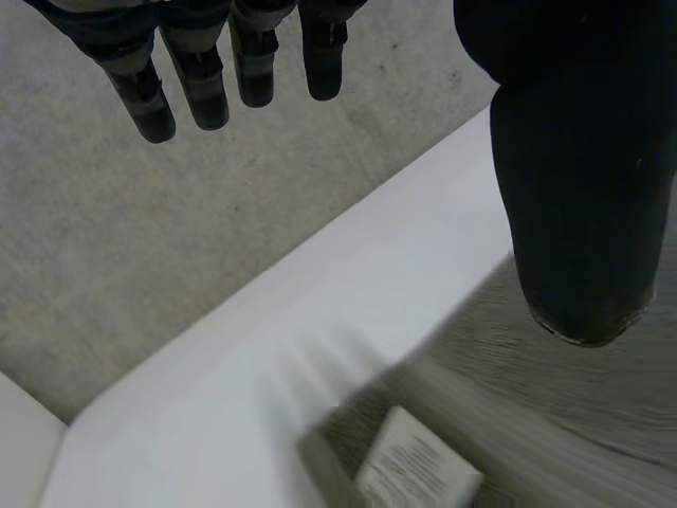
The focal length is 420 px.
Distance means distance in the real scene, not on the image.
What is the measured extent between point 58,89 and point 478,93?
24.45 inches

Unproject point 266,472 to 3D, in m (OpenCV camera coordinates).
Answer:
(-0.050, 0.147, 0.282)

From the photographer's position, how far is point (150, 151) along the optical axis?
539 millimetres

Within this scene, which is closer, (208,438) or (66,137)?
(208,438)

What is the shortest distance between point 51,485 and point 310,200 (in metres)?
0.463

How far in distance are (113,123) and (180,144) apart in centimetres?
8.1

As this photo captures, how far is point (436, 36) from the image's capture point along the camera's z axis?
661 mm

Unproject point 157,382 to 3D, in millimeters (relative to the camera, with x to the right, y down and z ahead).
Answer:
(-223, 153, 505)

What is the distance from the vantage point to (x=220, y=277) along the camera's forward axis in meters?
0.604

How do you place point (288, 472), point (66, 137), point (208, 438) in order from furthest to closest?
point (66, 137)
point (208, 438)
point (288, 472)

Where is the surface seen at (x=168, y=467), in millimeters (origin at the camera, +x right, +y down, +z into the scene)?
(-144, 177, 348)

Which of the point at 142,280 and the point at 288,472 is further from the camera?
the point at 142,280

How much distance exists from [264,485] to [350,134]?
50.4 centimetres

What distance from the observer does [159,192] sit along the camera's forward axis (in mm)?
552

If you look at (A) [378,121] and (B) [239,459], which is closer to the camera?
(B) [239,459]

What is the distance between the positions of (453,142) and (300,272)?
12.95 inches

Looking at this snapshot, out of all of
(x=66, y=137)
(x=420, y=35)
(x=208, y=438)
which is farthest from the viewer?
(x=420, y=35)

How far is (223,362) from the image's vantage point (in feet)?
1.484

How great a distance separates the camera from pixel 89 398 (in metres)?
0.565

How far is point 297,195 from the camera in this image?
625 millimetres

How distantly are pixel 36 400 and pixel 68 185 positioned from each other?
28.1 cm

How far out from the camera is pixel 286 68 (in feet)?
1.915

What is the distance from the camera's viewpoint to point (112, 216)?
0.537 metres
